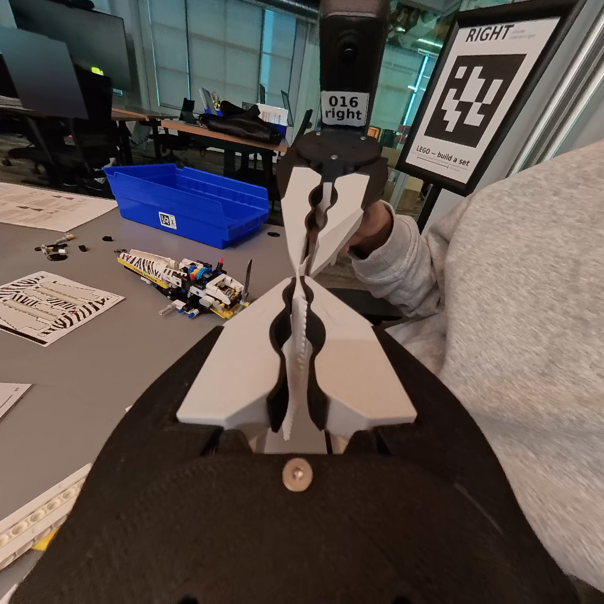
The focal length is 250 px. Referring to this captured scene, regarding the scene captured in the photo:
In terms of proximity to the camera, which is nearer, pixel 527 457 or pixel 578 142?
pixel 527 457

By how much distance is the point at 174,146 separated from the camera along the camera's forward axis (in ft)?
12.550

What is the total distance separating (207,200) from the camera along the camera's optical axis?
0.484 m

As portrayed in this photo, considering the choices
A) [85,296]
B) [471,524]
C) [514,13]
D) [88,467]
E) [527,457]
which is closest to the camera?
[471,524]

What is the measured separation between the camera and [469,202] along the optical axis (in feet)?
1.118

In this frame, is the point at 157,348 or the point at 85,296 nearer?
the point at 157,348

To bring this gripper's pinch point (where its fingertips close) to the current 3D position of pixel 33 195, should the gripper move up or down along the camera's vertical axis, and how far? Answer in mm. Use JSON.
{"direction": "up", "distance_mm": 238}

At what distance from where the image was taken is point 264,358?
8.1 centimetres

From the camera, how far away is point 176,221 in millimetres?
542

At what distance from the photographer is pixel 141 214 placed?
1.847 ft

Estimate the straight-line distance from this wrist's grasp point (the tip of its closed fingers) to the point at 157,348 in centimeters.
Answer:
23.9

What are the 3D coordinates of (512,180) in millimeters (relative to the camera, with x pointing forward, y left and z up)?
(295, -246, 142)

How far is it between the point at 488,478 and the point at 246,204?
0.719 metres

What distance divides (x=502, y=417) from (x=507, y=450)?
0.094 ft

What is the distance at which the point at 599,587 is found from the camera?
157 millimetres

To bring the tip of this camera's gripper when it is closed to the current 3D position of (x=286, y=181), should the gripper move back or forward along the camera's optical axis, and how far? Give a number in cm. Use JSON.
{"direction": "forward", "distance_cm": 4.5}

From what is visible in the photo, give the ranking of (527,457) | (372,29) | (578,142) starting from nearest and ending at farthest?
(372,29) < (527,457) < (578,142)

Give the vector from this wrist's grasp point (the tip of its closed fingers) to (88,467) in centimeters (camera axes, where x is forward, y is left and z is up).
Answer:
(3.6, 15.8, -13.7)

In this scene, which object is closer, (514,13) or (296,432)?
(296,432)

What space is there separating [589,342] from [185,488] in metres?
0.300

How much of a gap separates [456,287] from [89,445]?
15.28 inches

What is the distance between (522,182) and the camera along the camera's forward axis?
0.937ft

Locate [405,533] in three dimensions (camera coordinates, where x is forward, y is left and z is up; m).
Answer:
(0.043, -0.017, -0.039)

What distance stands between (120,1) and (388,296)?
774.5 cm

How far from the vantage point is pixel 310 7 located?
4546mm

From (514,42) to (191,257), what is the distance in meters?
0.731

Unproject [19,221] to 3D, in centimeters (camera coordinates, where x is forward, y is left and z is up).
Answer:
(48.2, 53.9, 15.4)
